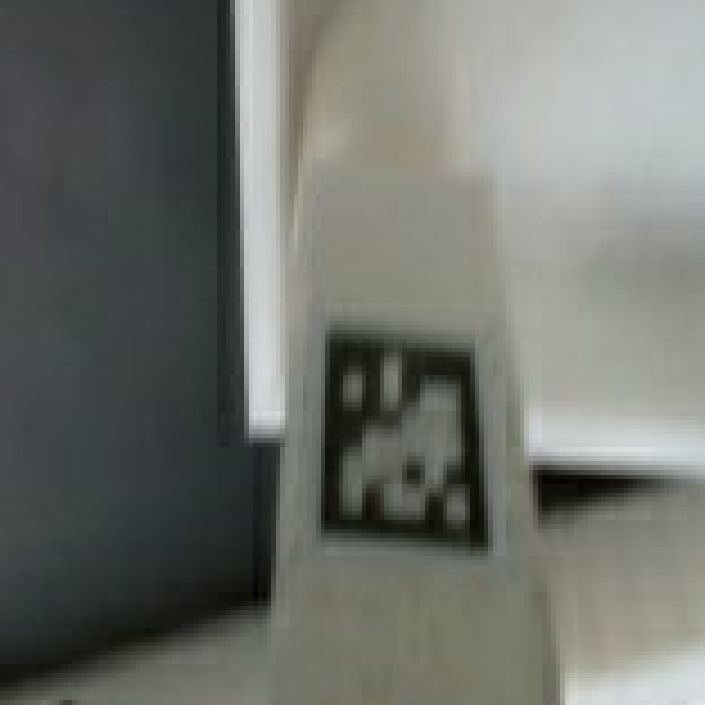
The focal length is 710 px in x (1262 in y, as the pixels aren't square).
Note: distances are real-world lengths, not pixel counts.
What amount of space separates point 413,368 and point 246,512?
0.371 feet

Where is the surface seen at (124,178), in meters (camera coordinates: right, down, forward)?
(-0.052, -0.022, 0.162)

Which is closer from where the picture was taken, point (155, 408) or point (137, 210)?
point (137, 210)

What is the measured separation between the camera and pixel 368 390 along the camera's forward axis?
9.4 centimetres

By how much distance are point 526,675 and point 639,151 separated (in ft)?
0.313

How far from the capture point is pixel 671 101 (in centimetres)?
14.8

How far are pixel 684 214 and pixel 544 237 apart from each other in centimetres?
2.9

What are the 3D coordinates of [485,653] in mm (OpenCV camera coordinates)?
(15, 18, 78)

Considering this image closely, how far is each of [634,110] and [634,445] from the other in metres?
0.038

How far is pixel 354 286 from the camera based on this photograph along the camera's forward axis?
10.3 cm

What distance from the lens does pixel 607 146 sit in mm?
152

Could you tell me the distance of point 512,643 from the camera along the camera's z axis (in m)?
0.079

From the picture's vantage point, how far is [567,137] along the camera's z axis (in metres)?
0.151

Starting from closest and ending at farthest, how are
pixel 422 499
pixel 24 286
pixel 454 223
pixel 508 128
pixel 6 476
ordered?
1. pixel 422 499
2. pixel 454 223
3. pixel 508 128
4. pixel 24 286
5. pixel 6 476

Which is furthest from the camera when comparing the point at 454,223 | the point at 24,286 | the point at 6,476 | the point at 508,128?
the point at 6,476

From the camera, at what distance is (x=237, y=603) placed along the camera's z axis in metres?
0.214

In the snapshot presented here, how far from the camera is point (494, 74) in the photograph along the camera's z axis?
5.76 inches

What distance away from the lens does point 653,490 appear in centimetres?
18.9

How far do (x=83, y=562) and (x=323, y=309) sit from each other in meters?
0.140

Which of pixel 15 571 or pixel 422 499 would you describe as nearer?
pixel 422 499

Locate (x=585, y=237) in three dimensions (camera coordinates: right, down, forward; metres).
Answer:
(0.051, -0.014, 0.160)

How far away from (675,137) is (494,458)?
3.30 inches
